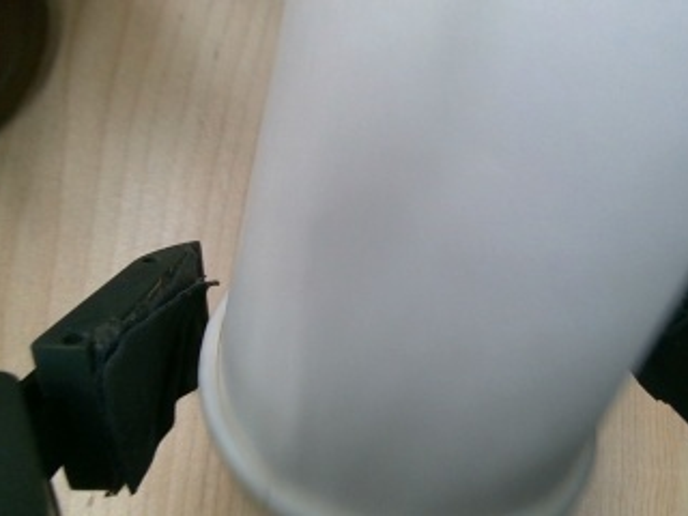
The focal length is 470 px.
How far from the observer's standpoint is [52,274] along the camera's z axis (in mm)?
148

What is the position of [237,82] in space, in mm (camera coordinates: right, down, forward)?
(-37, -61, 163)

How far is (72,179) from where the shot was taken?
153 millimetres

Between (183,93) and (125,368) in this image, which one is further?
(183,93)

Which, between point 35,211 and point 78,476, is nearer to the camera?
point 78,476

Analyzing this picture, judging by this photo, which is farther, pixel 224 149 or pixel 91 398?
pixel 224 149

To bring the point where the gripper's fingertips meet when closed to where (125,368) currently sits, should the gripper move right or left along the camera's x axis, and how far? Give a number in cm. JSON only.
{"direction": "left", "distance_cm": 4.4}

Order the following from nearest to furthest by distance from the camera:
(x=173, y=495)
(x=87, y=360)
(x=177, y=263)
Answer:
(x=87, y=360) < (x=177, y=263) < (x=173, y=495)

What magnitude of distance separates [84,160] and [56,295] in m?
0.044

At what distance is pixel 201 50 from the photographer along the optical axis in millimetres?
163

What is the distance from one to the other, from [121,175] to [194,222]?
0.028m

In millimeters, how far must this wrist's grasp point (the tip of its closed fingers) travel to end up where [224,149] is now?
83

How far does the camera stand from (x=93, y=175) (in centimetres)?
15.4

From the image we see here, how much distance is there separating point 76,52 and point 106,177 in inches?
1.73

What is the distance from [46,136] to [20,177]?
0.050 feet

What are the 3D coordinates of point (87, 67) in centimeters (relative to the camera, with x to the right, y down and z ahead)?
(-8.5, -6.3, 15.8)

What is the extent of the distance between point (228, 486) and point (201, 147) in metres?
0.110

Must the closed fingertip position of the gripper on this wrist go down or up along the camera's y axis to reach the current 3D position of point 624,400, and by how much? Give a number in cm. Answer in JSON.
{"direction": "down", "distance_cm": 5.0}

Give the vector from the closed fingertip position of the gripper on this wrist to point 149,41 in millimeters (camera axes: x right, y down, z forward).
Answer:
(-81, -76, 50)

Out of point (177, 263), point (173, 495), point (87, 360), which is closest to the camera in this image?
point (87, 360)

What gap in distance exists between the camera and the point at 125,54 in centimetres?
16.0

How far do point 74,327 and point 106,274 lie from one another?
96 mm

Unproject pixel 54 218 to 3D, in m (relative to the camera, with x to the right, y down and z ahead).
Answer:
(-0.091, -0.013, 0.151)

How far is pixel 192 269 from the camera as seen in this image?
0.287 ft

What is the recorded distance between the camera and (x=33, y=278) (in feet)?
0.484

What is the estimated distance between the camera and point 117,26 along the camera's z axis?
0.161m

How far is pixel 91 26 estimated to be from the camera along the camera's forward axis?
0.524 feet
